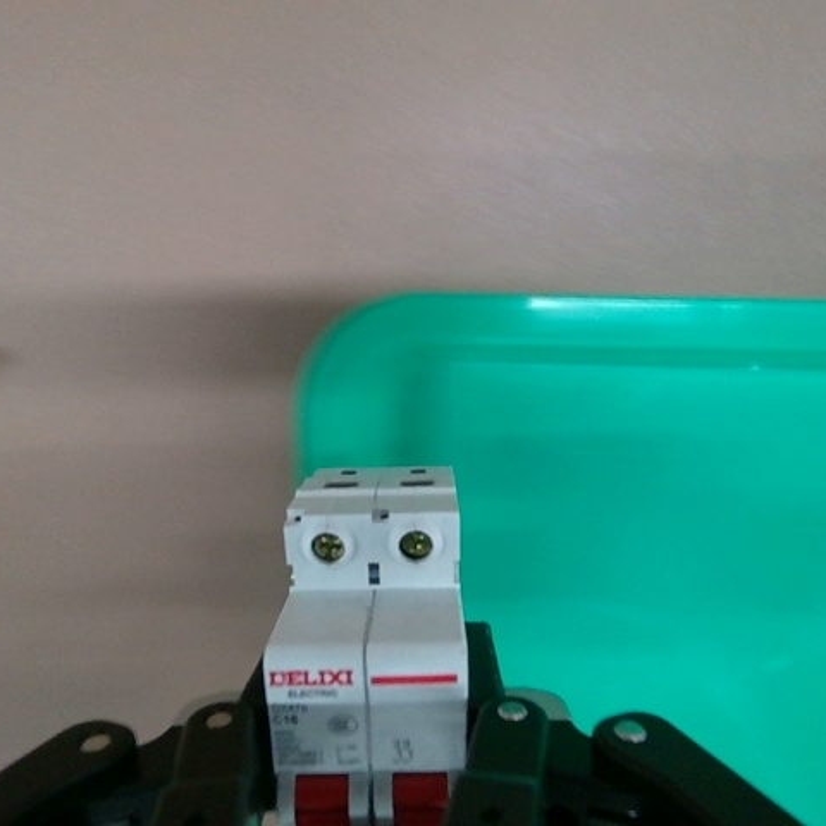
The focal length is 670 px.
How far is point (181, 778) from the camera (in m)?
0.094
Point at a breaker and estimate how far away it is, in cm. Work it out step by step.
Location: (365, 654)
Opposite edges: (267, 646), (465, 646)
Size in pixels = 465 - 267 = 198 px
True size ≈ 3.6 cm
Distance = focal length × true size / size in pixels = 670 × 3.6 / 198 = 12.2 cm
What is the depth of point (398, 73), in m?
0.194
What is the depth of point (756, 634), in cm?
23.3
